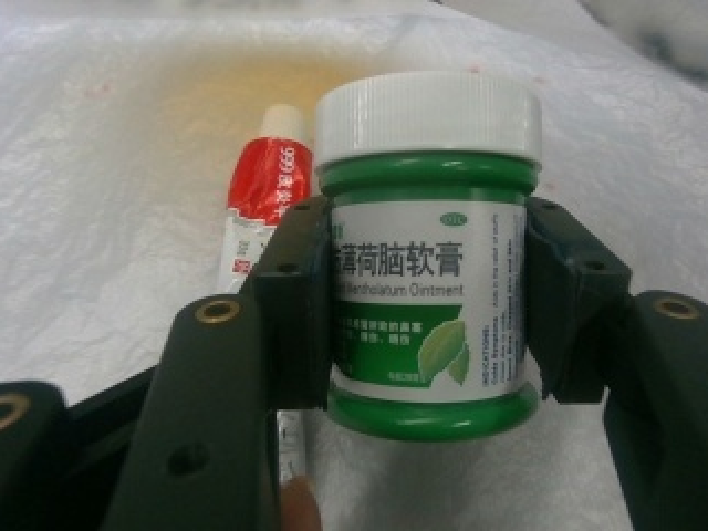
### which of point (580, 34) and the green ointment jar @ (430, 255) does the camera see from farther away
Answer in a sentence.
Of the pair point (580, 34) and the green ointment jar @ (430, 255), the one farther out is point (580, 34).

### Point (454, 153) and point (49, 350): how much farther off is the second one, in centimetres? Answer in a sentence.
Measured from the camera, point (49, 350) sits behind point (454, 153) by 4.3 cm.

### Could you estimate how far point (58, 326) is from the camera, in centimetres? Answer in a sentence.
The depth of point (58, 326) is 12.6 cm.

